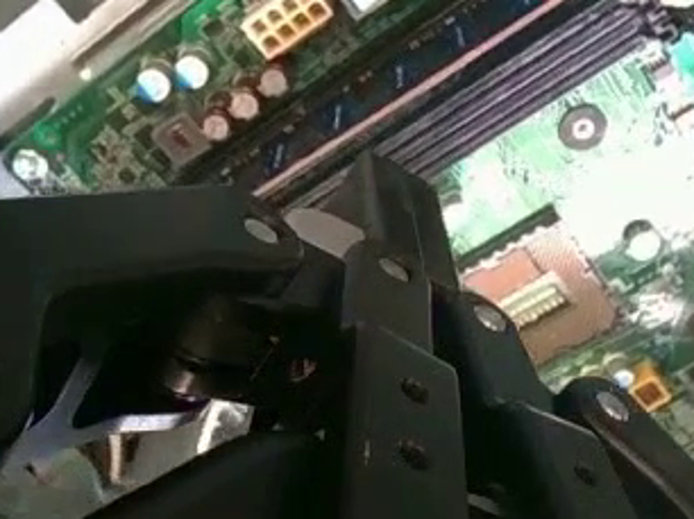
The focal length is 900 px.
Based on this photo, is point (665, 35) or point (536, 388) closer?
point (536, 388)

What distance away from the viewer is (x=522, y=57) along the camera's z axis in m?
0.20

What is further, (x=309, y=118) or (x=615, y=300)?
(x=615, y=300)

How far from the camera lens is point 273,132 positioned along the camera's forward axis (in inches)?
8.17

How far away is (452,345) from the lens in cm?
11.7

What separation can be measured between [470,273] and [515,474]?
150 mm

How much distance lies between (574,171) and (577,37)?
3.8cm

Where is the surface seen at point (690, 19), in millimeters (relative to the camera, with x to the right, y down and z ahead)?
(73, -51, 187)

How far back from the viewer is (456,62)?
0.17 meters

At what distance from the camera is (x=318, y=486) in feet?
0.27

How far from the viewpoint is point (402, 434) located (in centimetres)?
8.4

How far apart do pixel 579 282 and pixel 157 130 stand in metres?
0.12

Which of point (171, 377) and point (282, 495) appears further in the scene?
point (171, 377)

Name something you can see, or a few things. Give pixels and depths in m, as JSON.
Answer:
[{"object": "ram", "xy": [450, 48], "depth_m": 0.179}]

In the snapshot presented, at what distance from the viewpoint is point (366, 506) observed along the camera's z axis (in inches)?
2.87

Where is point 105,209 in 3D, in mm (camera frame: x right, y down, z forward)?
(-27, -6, 100)

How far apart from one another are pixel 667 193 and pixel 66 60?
0.16 m

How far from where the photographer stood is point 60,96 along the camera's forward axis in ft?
0.74
